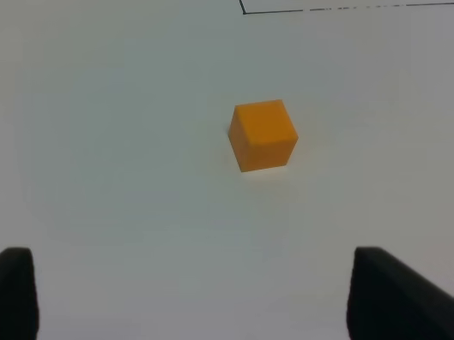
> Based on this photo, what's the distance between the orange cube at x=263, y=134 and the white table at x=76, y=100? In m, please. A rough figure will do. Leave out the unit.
0.14
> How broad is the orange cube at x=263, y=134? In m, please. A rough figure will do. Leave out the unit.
0.05
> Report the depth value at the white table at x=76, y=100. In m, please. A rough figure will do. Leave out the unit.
0.38
